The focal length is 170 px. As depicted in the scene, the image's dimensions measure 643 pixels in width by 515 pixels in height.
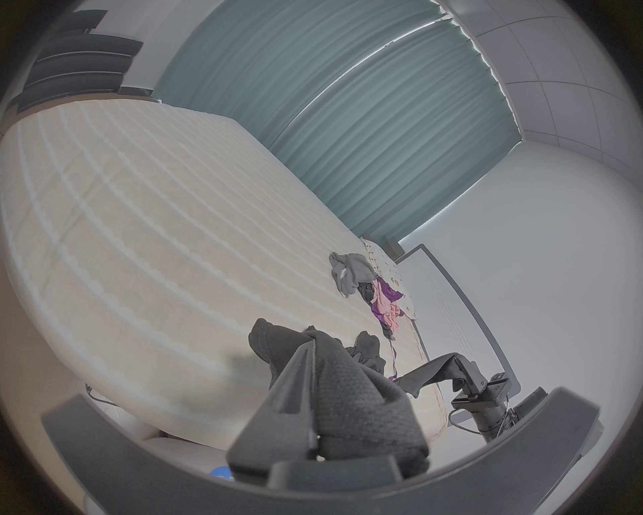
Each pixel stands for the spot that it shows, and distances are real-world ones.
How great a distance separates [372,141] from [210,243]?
1.65m

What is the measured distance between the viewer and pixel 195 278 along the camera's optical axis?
25.6 centimetres

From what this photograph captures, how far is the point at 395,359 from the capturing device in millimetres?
632

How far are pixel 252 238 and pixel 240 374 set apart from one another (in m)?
0.32

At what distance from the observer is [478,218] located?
48.96 inches

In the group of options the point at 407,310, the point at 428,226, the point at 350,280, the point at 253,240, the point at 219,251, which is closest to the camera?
the point at 219,251

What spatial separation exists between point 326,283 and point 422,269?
1.21m

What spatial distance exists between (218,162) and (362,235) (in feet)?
5.47

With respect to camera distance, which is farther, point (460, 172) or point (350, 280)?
point (460, 172)

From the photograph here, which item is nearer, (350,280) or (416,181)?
(350,280)

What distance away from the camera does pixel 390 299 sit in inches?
31.09

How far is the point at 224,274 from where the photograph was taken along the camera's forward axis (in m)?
0.31

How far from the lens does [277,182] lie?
2.797ft

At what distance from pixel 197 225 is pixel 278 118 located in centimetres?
154.3

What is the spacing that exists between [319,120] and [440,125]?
1.18m

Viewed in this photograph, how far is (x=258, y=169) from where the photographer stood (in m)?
0.77

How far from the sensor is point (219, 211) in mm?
395

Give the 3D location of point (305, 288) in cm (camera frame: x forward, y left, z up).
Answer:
(48.8, 4.5, -8.9)

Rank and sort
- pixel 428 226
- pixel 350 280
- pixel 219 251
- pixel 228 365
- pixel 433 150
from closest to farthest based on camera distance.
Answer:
1. pixel 228 365
2. pixel 219 251
3. pixel 350 280
4. pixel 433 150
5. pixel 428 226

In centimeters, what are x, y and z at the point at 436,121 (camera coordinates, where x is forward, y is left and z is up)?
(120.3, -111.0, 130.7)

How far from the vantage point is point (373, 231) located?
1.92 meters

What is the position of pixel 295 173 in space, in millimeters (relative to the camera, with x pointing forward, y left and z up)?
(1581, 247, 820)

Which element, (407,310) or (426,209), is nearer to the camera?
(407,310)
